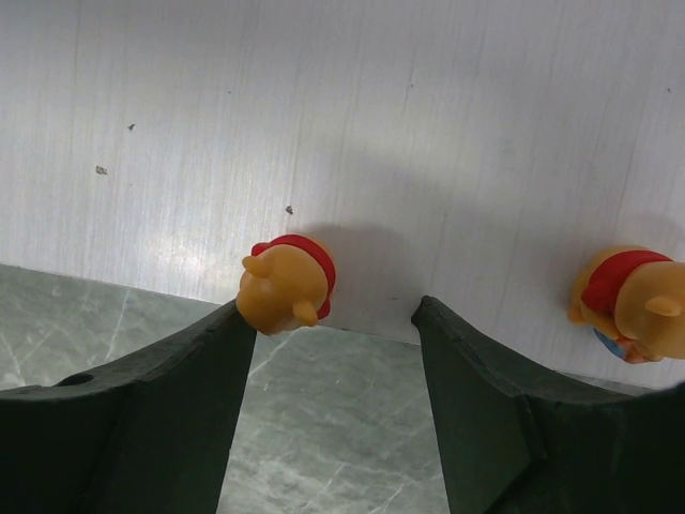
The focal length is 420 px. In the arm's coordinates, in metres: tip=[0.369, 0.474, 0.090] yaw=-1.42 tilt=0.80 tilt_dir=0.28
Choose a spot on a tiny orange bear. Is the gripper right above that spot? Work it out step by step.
Tiny orange bear: at (289, 277)
Going straight down, the gripper lands at: (335, 307)
Gap right in the picture: about -0.006 m
Gap up in the picture: about 0.015 m
Picture right, in the arm's axes = (cos(yaw), sin(yaw)) = (cos(-1.42), sin(-1.42)) = (0.150, -0.989)
Picture up, in the arm's axes = (-sin(yaw), cos(yaw)) = (0.989, 0.150)
Move = gap right * picture right + gap up * picture up = -0.006 * (0.150, -0.989) + 0.015 * (0.989, 0.150) = (0.014, 0.008) m
Target = tip + move = (0.369, 0.474) + (0.014, 0.008) = (0.383, 0.482) m
Distance to move = sqrt(0.014^2 + 0.008^2) = 0.016 m
Lined up (within 0.02 m)? 0.016 < 0.02, so yes
